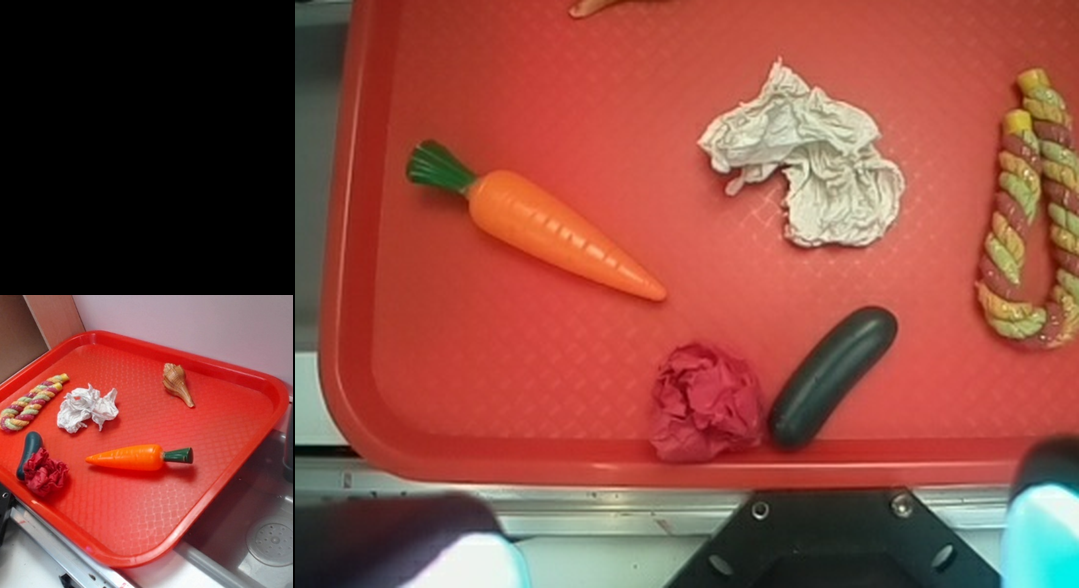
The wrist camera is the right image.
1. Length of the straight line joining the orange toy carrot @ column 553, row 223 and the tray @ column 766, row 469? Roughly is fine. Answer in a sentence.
As the crow flies, the orange toy carrot @ column 553, row 223 to the tray @ column 766, row 469 is 14 centimeters.
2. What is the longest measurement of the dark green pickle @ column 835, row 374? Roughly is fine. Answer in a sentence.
In the real world, the longest dimension of the dark green pickle @ column 835, row 374 is about 7 centimeters.
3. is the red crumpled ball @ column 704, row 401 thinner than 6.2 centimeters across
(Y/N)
Y
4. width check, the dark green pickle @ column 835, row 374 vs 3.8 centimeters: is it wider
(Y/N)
N
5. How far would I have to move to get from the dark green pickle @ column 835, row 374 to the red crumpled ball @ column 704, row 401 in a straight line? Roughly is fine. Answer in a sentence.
In the real scene, the dark green pickle @ column 835, row 374 and the red crumpled ball @ column 704, row 401 are separated by 6 centimeters, point to point.
